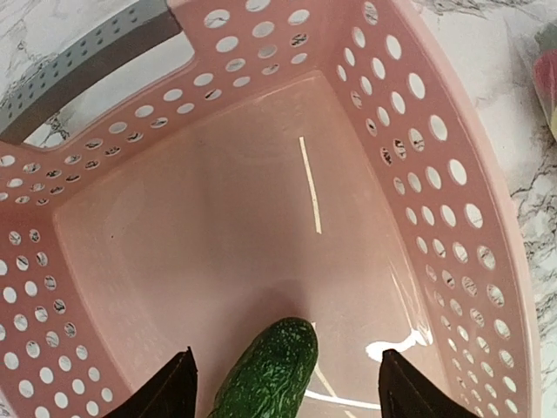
Q: Camera distance of the point at <496, 51> (millimeters)? Return JSON.
A: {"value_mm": 148}
Q: Would you say the point at <37, 243> sits under 70 mm away from the camera? Return JSON.
A: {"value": false}
Q: I'd like the distance from the camera to the point at <374, 387>. Measure in millimeters. Return JSON.
A: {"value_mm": 149}
Q: Find the distance between the point at <161, 283> and the camera. Measure in millimeters. Return JSON.
A: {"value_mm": 150}
Q: how far is the point at <496, 51> from the point at <374, 387> in real life
Measure in millimeters. Return JSON.
A: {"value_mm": 239}
Q: How far away does the point at <229, 273> sit from the point where this was shot (millimeters)? Return JSON.
A: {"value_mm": 150}
